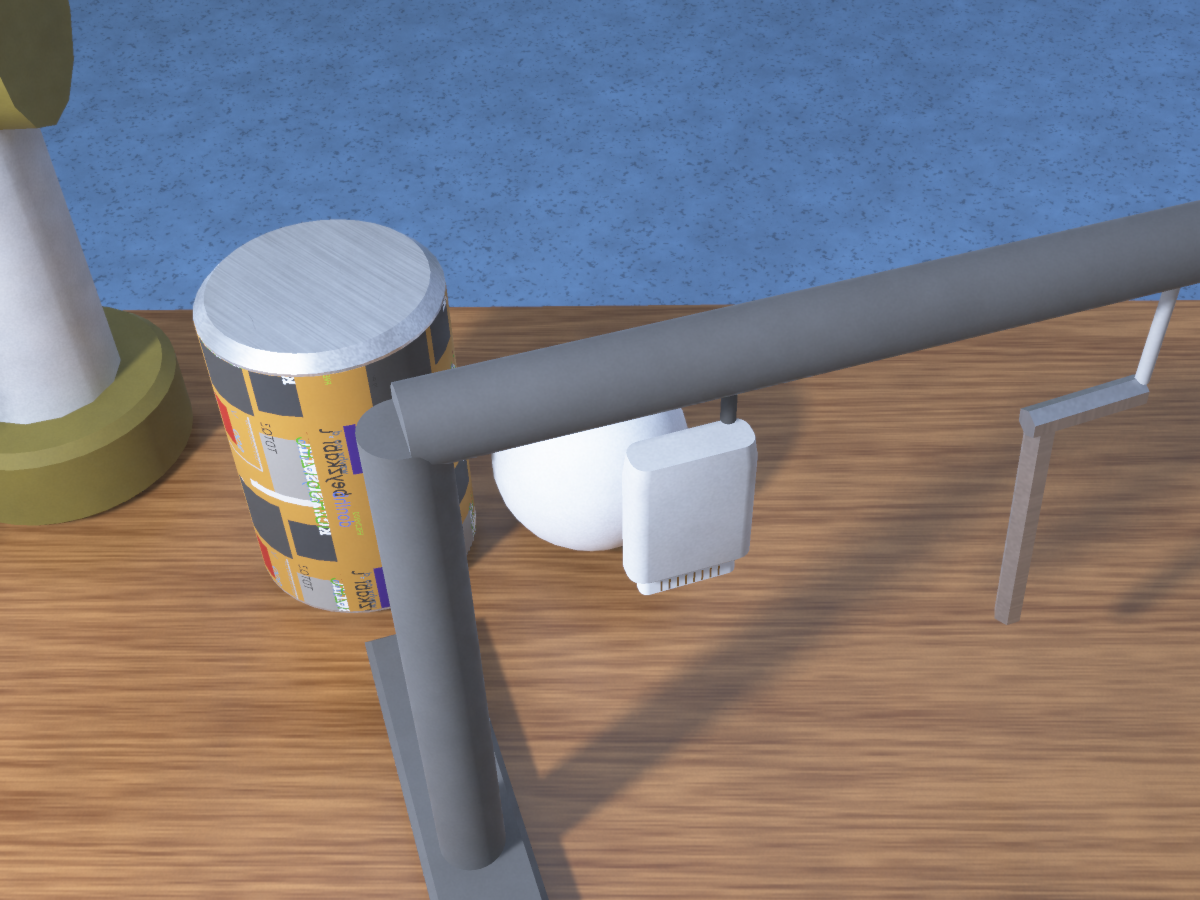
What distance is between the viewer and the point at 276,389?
377 millimetres

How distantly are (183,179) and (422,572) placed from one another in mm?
1775

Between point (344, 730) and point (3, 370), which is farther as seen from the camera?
point (3, 370)

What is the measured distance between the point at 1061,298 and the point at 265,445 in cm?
22.6

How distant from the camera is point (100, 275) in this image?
175.4 cm

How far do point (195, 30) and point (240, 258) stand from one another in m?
2.040

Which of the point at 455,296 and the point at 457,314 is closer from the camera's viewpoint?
the point at 457,314

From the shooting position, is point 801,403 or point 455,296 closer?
point 801,403

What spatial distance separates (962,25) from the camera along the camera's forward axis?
2.198 meters

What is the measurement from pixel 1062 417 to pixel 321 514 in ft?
0.707

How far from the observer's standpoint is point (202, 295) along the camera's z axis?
1.294 feet

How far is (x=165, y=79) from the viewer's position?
213.6cm

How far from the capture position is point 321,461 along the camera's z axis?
395mm

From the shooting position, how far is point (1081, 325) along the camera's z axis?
0.548 meters

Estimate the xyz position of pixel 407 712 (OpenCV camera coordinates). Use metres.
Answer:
(-0.057, 0.078, 0.403)

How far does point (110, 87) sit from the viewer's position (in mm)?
2122

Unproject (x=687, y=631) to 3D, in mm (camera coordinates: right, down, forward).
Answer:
(28, 59, 438)
